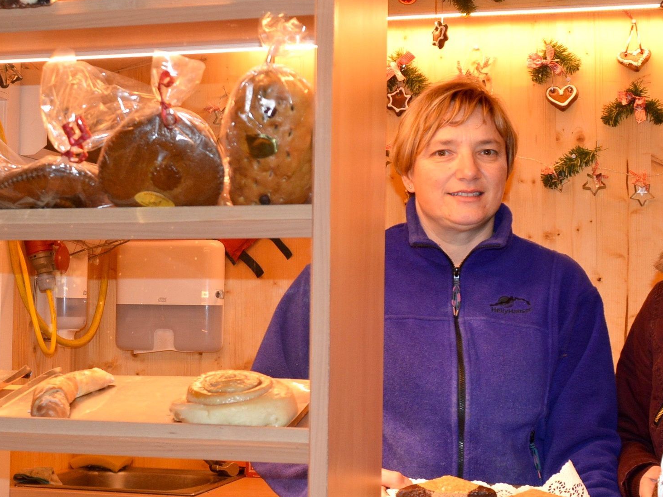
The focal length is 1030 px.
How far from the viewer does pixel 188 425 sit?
150cm

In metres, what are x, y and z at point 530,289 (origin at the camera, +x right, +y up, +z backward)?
(0.45, -0.09, -2.34)

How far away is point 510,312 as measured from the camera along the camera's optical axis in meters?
2.32

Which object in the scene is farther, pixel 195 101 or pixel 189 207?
pixel 195 101

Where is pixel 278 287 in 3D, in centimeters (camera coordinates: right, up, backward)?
(-10, -8, -202)

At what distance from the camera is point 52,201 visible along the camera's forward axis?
1.58 metres

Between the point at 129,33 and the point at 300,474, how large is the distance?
75 cm

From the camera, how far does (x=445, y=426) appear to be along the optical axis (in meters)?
2.28

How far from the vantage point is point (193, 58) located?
1.77m

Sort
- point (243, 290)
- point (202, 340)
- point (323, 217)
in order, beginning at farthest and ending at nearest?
point (202, 340)
point (243, 290)
point (323, 217)

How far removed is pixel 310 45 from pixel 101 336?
299 centimetres

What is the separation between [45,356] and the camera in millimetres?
4254

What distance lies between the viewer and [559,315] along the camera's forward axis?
2330 millimetres

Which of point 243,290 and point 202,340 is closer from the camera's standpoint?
point 243,290

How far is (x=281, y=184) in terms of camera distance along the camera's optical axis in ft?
4.93

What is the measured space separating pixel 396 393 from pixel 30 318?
7.58ft

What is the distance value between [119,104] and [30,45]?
9.8 inches

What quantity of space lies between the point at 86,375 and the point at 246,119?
0.56 meters

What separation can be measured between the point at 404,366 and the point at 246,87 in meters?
0.99

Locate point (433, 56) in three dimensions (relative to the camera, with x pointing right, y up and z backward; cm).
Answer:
(47, 87, -470)

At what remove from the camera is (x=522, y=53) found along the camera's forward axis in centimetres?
464

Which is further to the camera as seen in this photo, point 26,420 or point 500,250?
point 500,250

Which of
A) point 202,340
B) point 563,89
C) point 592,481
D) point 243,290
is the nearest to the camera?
point 592,481
